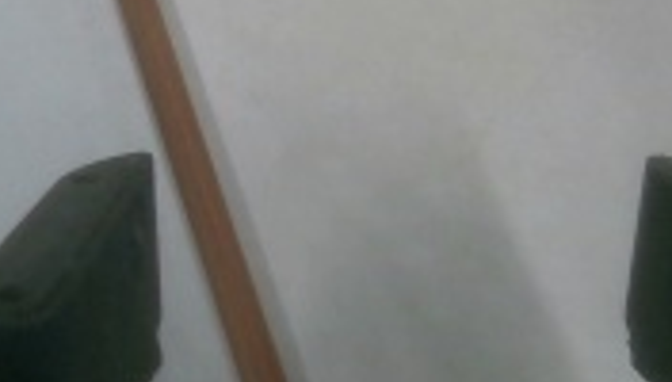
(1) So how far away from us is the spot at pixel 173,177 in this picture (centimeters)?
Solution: 13.9 centimeters
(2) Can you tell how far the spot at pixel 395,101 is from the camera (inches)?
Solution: 5.5 inches
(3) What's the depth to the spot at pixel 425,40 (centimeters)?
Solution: 14.1 centimeters
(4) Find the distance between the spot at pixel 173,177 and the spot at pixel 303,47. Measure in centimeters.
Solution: 3.1 centimeters
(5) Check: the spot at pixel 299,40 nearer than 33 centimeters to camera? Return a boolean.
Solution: true
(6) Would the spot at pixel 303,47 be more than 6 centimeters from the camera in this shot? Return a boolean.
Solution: true
